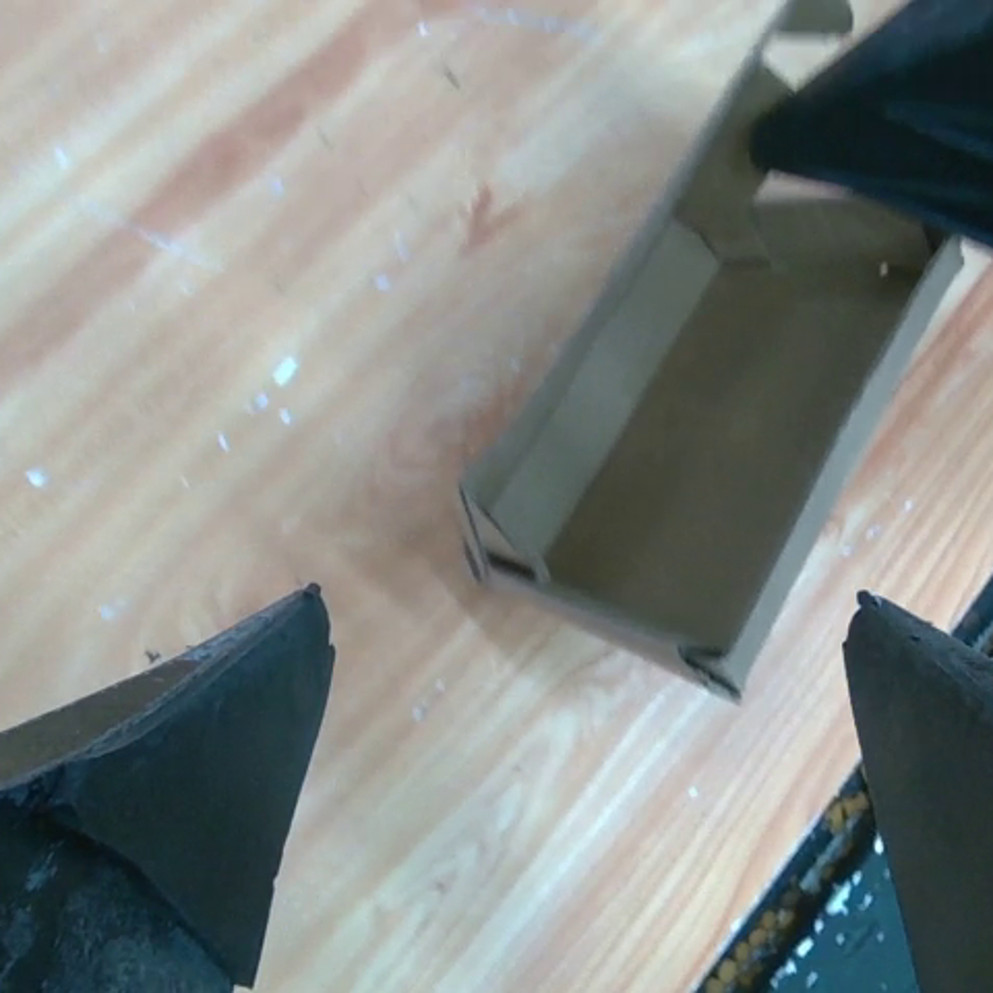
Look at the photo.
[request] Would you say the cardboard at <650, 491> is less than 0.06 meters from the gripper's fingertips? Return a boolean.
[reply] False
